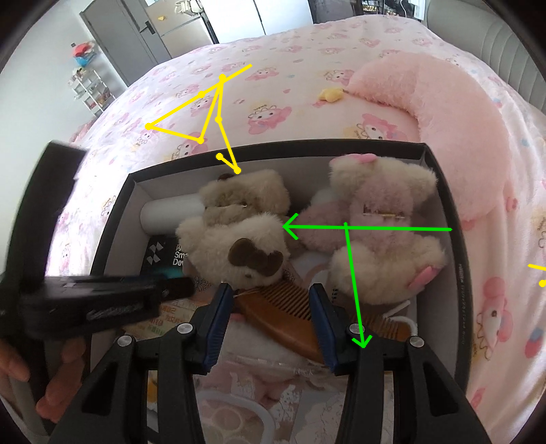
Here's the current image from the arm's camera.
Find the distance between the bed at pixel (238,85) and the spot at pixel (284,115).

21.1 cm

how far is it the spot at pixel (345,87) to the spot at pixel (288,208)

31.8 cm

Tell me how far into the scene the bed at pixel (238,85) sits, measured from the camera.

41.4 cm

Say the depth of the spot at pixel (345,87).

30.9 cm

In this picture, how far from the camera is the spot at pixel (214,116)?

36.9 cm

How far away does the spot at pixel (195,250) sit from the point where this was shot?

13.9 cm

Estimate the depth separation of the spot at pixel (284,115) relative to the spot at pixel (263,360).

21.3 cm

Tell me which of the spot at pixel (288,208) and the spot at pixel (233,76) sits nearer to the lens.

the spot at pixel (288,208)

